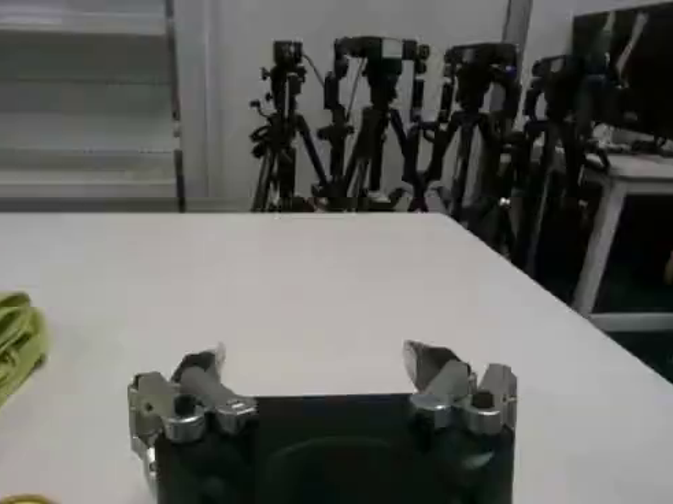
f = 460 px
Let me know the depth of the point at 23,237.
(A) 1.1 meters
(B) 2.2 meters
(C) 0.3 meters
(D) 0.5 meters
=> D
Let me know the depth of the point at 107,282.
(A) 0.4 meters
(B) 0.8 meters
=> A
Let me know the depth of the point at 130,77.
(A) 1.3 meters
(B) 0.4 meters
(C) 0.6 meters
(D) 0.9 meters
=> A
